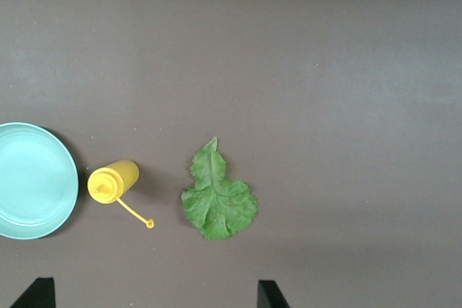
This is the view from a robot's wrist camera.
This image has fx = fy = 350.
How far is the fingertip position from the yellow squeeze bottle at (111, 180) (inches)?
11.4
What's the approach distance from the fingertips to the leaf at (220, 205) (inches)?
16.2
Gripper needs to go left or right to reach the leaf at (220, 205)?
right
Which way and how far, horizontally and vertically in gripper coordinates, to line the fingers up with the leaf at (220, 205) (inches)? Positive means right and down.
[3.1, 2.4]
